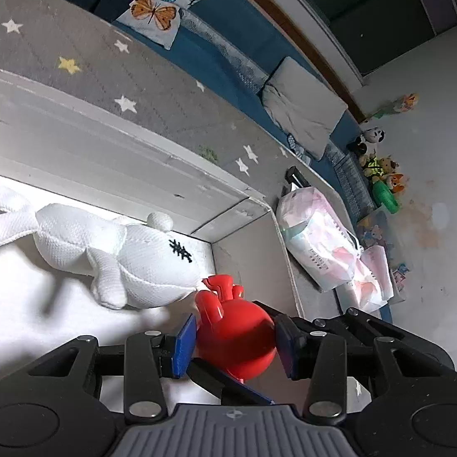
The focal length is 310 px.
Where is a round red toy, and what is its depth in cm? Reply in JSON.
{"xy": [229, 320], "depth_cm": 15.5}
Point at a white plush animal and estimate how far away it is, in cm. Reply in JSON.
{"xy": [76, 240], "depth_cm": 14.1}
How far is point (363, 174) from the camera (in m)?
2.186
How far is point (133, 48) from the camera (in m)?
0.324
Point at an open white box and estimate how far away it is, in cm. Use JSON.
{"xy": [67, 149], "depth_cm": 14.9}
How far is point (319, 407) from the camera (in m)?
0.061
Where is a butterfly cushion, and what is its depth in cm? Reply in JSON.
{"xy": [159, 8], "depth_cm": 99.4}
